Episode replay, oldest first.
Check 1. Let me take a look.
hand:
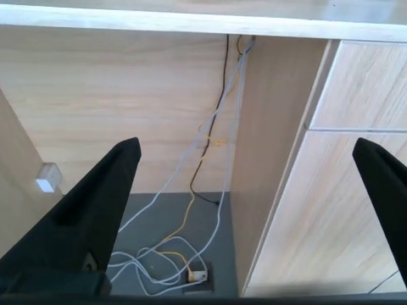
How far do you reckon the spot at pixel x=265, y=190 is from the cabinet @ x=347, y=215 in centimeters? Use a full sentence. Measured in 3D, the distance from the spot at pixel x=265, y=190 to the cabinet @ x=347, y=215 is 17.0 cm.
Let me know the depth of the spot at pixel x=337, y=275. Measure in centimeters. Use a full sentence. The distance from the camera to the spot at pixel x=337, y=275 is 71.4 cm.
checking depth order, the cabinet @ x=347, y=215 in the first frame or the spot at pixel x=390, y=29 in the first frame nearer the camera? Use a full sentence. When the cabinet @ x=347, y=215 in the first frame and the spot at pixel x=390, y=29 in the first frame are compared by distance to the camera, the closer is the spot at pixel x=390, y=29 in the first frame.
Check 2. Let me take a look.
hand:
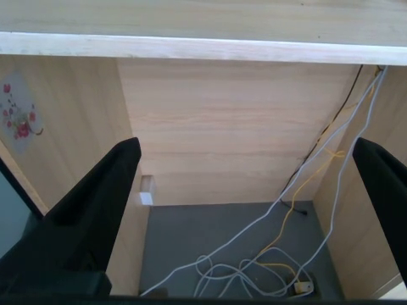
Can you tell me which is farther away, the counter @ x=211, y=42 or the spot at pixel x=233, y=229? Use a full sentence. Between the counter @ x=211, y=42 and the spot at pixel x=233, y=229, the one lying at greater depth is the spot at pixel x=233, y=229.
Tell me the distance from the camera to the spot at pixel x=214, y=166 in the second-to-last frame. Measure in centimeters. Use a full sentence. Along the camera's viewing axis, the spot at pixel x=214, y=166 in the second-to-last frame is 106.0 cm out.
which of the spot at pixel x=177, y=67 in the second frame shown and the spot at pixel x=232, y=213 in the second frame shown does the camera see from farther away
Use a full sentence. Between the spot at pixel x=177, y=67 in the second frame shown and the spot at pixel x=232, y=213 in the second frame shown, the more distant from the lens is the spot at pixel x=232, y=213 in the second frame shown.
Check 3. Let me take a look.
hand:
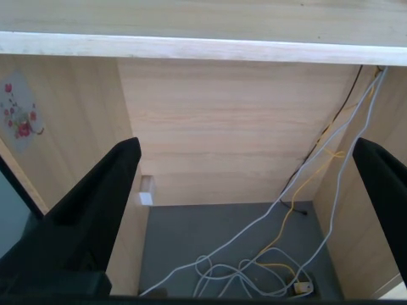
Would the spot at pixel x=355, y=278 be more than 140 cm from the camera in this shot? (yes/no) No
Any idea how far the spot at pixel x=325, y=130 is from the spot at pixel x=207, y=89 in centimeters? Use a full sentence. Measured in 3D, the distance from the spot at pixel x=325, y=130 to the spot at pixel x=207, y=89 is 40.8 cm.
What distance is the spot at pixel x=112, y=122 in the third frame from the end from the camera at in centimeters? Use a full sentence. Measured from the camera, the spot at pixel x=112, y=122 in the third frame from the end is 91.6 cm away.
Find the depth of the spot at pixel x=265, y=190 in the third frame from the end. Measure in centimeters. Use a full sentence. The camera sees the spot at pixel x=265, y=190 in the third frame from the end at a depth of 57.3 cm.
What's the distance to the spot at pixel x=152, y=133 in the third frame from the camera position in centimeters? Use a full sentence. The distance between the camera and the spot at pixel x=152, y=133 in the third frame comes out to 83.3 cm.
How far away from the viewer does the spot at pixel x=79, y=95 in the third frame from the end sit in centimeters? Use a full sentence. The spot at pixel x=79, y=95 in the third frame from the end lies at roughly 84.6 cm from the camera.
